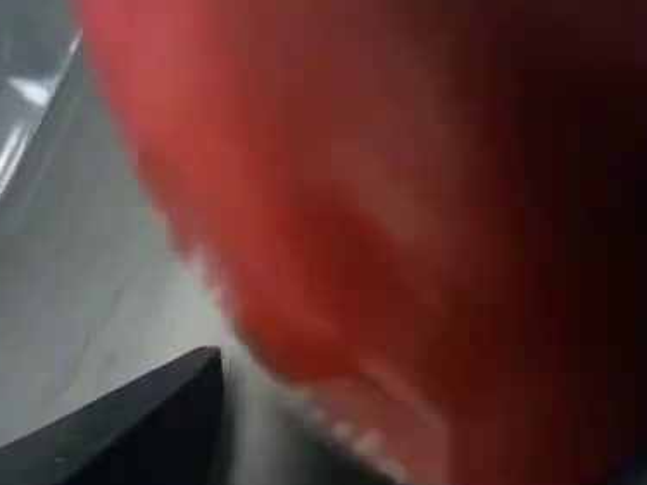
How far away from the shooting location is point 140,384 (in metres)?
0.086

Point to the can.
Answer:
(497, 218)

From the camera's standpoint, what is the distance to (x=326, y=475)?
120 mm

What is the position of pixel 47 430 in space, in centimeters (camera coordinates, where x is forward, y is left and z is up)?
(7.0, 3.4, -2.3)

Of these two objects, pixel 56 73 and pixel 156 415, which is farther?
pixel 56 73

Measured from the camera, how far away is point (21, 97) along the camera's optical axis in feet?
0.470

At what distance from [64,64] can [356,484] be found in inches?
4.87

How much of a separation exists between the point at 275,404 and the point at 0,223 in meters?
0.076

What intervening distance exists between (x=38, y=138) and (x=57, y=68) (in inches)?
0.77

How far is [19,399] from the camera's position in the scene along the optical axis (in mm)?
123

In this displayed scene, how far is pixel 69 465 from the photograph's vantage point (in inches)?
2.40

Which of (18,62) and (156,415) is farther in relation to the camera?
(18,62)

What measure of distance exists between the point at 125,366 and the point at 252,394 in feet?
0.094

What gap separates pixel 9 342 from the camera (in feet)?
0.414

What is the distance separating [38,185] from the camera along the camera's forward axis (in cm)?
13.7

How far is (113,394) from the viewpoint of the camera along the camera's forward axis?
82 mm

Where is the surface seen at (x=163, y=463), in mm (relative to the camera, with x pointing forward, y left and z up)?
(79, 22, -31)
